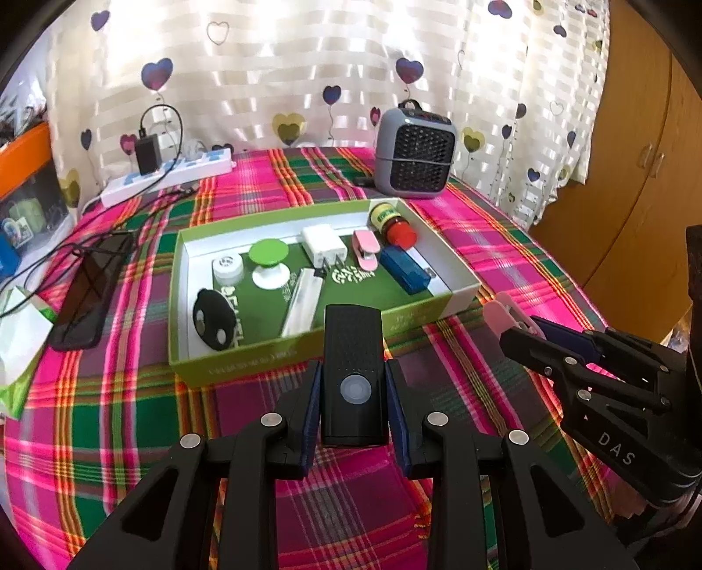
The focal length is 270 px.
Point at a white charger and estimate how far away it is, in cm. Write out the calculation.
Position in the image: (324, 243)
Edges: (304, 249), (342, 241)
Apparent size = sqrt((342 - 304)**2 + (249 - 241)**2) = 39 px
True size ~ 3.5 cm
Depth = focal length * true size / apparent size = 270 * 3.5 / 39 = 24.2 cm
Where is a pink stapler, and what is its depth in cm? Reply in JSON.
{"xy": [366, 249], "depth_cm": 23.5}
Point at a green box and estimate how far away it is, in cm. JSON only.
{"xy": [307, 348], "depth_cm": 16.9}
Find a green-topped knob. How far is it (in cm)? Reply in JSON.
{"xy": [268, 258], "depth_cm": 20.5}
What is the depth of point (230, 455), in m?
0.064
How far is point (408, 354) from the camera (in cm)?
19.7
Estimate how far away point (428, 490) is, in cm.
12.9
